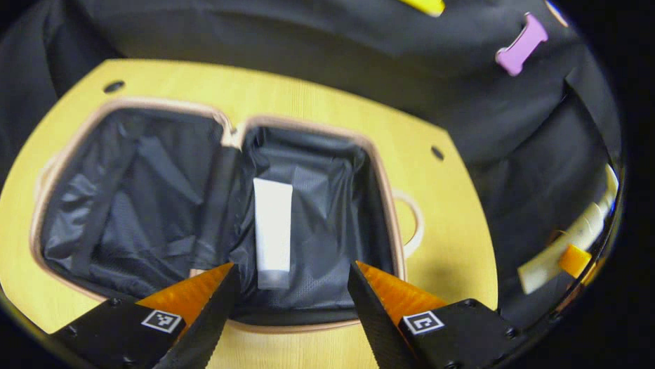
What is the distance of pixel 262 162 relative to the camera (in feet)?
1.03

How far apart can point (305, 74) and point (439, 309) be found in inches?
20.99

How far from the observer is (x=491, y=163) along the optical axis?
0.76 m

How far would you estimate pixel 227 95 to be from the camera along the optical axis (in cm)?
37.4

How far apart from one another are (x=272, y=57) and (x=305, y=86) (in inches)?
4.41

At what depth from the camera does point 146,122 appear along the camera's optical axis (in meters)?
0.23

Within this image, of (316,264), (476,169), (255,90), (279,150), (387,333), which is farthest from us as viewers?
(476,169)

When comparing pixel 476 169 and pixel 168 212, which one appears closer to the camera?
pixel 168 212

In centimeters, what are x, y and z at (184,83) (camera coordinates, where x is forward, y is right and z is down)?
(34.5, -28.8, -23.6)

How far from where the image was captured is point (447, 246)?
0.40 metres

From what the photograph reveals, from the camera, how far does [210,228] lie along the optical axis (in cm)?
18.9

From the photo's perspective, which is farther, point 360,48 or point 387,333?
point 360,48

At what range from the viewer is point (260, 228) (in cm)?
25.5

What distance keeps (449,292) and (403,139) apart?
1.347ft

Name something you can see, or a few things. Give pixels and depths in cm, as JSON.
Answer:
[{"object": "white tube", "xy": [272, 222], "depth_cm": 26.9}, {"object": "suitcase", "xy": [133, 202], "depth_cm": 17.5}, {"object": "wooden table", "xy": [309, 96], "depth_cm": 46.7}]

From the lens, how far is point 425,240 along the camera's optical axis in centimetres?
38.1

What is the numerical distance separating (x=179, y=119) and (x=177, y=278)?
0.24 metres

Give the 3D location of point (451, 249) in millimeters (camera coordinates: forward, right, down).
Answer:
(398, 262, 155)
